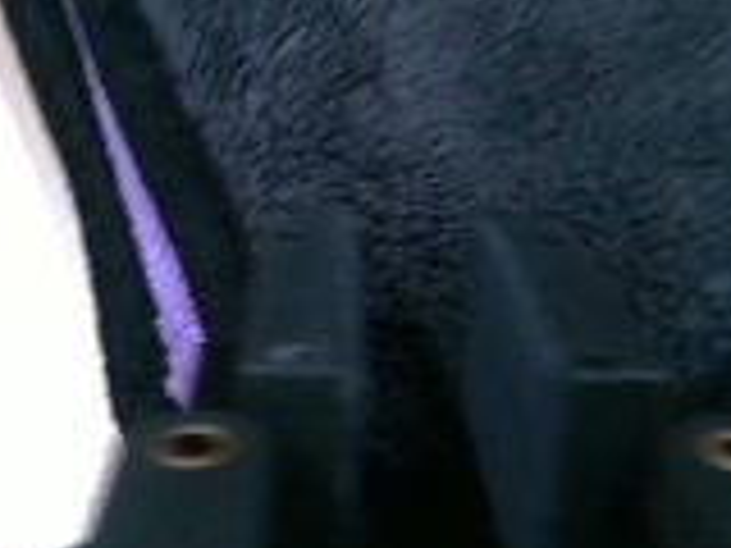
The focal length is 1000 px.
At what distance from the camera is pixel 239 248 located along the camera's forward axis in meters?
0.101

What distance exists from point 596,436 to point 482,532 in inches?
0.89

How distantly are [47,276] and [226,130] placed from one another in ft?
0.134

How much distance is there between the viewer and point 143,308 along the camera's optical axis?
10.7 cm

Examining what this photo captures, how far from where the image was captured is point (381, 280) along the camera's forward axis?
0.322 ft

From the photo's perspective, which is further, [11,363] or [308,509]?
[11,363]

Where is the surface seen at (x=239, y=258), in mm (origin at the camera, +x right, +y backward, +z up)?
(-13, -100, 2)

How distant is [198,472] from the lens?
6.6 cm

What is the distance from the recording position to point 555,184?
4.00 inches

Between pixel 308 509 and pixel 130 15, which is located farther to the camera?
pixel 130 15

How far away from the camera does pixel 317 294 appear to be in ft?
0.268

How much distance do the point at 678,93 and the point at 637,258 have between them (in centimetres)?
2.2

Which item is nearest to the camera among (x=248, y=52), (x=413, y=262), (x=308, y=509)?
(x=308, y=509)

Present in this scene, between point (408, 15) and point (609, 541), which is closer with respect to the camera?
point (609, 541)

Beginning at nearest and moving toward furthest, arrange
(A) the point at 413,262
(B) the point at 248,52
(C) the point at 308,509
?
(C) the point at 308,509 → (A) the point at 413,262 → (B) the point at 248,52

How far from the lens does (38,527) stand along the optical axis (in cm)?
12.1

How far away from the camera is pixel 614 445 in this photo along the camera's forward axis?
7.2 cm

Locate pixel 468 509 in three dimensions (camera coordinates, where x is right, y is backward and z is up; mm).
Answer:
(9, -90, -21)

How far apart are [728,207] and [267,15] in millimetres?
60

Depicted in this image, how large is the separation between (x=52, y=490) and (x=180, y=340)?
0.122 feet

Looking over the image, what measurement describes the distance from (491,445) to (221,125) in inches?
1.95

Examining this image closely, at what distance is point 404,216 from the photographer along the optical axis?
10.1cm

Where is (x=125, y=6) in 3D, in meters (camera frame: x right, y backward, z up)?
(-0.032, -0.130, 0.036)
